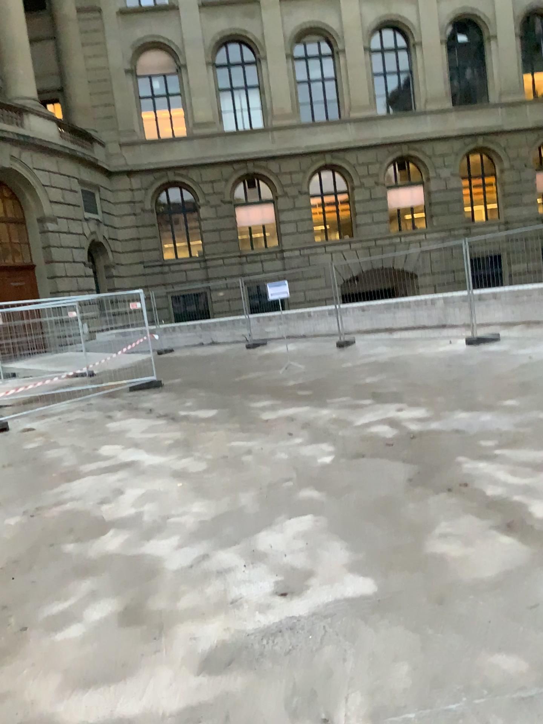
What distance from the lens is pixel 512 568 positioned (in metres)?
2.86

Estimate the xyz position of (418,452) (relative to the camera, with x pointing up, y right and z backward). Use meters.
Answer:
(-0.81, 1.22, -4.95)

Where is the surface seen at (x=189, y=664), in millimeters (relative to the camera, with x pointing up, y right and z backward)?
(-1256, -327, -2428)

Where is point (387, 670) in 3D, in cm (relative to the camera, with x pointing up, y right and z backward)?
(-117, 43, -222)

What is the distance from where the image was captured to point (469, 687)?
6.79 ft

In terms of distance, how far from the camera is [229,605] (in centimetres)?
286

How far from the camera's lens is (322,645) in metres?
2.44

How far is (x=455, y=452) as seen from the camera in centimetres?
478

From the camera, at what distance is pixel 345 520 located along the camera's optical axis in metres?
3.76

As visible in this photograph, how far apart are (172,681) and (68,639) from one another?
691 millimetres

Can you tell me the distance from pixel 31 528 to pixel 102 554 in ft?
3.15

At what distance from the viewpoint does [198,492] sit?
188 inches

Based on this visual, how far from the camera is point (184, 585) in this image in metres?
3.14

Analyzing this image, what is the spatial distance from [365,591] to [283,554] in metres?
0.66

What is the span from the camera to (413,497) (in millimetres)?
3986
